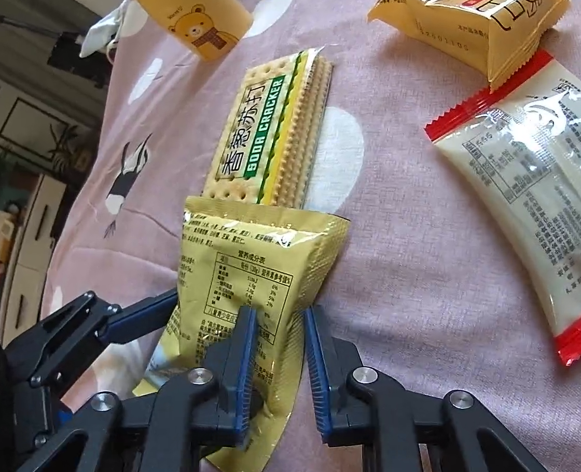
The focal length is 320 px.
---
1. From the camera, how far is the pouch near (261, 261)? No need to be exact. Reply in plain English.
Depth: 12 cm.
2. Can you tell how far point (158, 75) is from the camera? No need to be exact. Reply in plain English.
I'd estimate 33 cm.
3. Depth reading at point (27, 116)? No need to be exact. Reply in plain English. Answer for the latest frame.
153 cm from the camera.
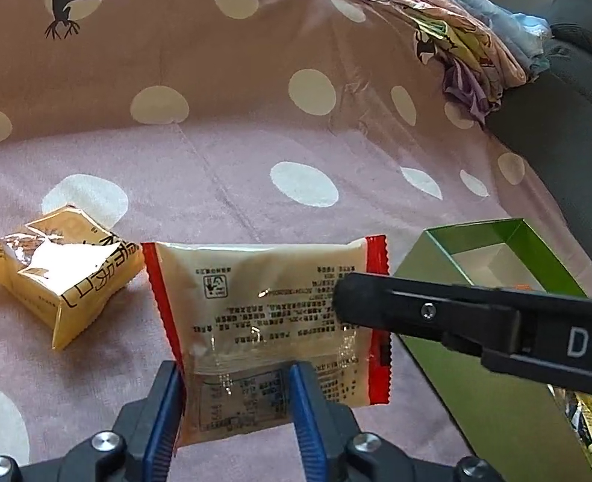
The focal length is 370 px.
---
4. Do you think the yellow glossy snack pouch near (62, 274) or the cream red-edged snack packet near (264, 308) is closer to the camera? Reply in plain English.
Going with the cream red-edged snack packet.
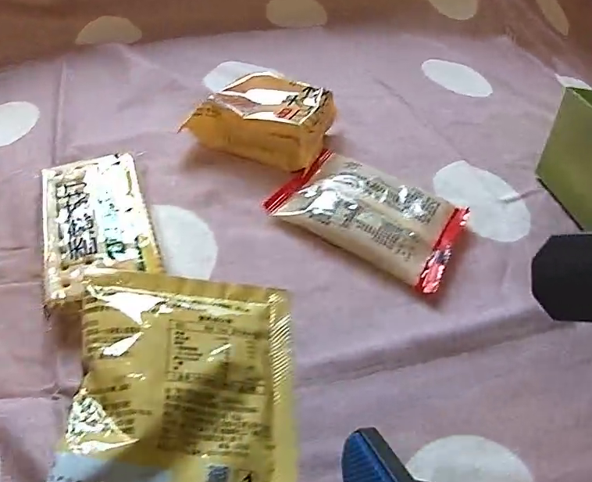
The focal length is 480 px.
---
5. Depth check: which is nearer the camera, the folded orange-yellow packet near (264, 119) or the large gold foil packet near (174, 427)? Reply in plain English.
The closer one is the large gold foil packet.
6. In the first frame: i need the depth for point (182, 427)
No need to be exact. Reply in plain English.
About 6 cm from the camera.
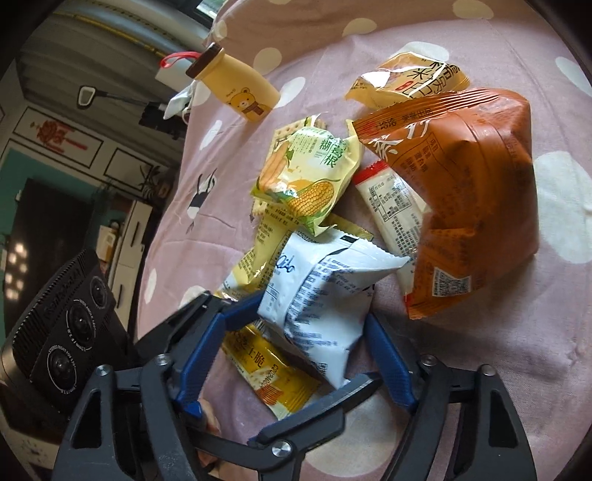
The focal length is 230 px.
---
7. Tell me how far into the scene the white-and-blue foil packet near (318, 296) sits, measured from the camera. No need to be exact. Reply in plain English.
The depth is 10 cm.
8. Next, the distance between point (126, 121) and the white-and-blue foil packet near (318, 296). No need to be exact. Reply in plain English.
It comes to 217 cm.
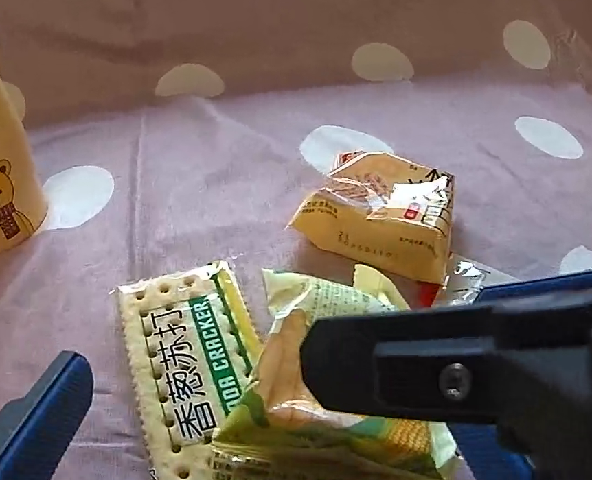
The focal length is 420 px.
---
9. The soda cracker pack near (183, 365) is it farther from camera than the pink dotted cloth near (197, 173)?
no
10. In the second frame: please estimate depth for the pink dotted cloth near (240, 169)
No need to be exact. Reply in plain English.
34 cm from the camera.
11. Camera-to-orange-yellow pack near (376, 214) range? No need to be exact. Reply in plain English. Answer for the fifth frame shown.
About 20 cm from the camera.
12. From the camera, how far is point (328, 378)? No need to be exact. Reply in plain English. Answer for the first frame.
I'd say 8 cm.
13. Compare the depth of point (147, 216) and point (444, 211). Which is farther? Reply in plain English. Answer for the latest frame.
Point (147, 216).
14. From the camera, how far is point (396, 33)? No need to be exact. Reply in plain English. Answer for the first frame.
Somewhere near 14 cm.
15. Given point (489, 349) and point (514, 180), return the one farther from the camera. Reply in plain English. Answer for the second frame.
Farther: point (514, 180)
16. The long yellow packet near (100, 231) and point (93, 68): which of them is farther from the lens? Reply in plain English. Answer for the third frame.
That's point (93, 68).
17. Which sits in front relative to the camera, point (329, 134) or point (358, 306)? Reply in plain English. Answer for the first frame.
Point (358, 306), it seems.
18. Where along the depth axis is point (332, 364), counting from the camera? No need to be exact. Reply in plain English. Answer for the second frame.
Depth: 13 cm.
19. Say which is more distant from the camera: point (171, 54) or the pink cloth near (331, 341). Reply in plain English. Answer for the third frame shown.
Point (171, 54) is further away.
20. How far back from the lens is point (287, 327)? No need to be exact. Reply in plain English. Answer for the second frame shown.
I'd estimate 12 cm.
